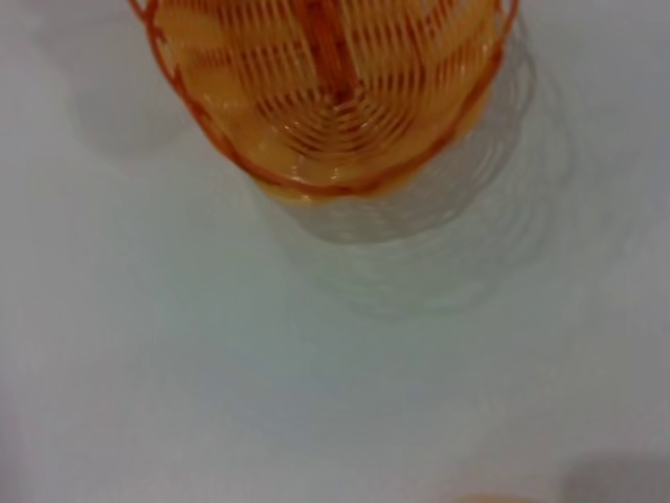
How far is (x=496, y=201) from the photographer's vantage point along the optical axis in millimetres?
261

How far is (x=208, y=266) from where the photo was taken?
0.842ft

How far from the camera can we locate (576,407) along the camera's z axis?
0.762 ft

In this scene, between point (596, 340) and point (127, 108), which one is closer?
point (596, 340)

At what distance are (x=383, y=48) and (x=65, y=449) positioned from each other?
19.7 centimetres

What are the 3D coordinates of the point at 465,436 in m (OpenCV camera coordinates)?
(0.045, 0.066, 0.231)

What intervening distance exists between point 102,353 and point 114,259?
0.038 m

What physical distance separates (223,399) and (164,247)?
67 mm

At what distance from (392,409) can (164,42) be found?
16.1 cm

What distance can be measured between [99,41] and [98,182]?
0.242ft

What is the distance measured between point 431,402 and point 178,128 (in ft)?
0.521

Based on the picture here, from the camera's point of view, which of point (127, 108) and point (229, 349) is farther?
point (127, 108)

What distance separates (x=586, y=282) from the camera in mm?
248

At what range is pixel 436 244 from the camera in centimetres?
25.6

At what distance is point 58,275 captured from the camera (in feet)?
0.846

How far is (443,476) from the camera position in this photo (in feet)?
0.742

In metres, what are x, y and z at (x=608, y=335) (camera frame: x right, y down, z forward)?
(0.100, 0.031, 0.241)

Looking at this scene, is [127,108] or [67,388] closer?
[67,388]

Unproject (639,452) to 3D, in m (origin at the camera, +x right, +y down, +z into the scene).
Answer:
(0.105, 0.070, 0.226)

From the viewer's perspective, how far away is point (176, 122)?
0.923 feet

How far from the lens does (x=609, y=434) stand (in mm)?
229
